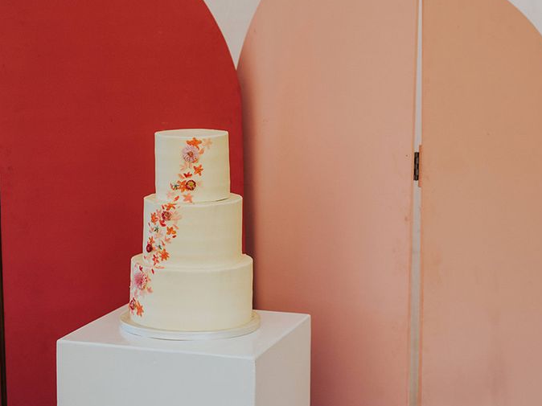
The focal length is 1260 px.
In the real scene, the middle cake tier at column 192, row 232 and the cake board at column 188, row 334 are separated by 0.7 feet, point to point.
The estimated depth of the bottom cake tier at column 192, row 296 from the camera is 8.1 feet.
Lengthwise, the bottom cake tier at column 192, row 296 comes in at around 0.8 feet.
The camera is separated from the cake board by 8.1 feet.
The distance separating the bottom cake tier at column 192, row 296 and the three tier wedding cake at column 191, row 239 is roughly 0.4 feet.
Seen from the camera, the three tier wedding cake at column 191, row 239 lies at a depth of 8.1 feet.
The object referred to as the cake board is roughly 0.9 feet long.
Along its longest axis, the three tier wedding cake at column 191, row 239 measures 1.3 feet.
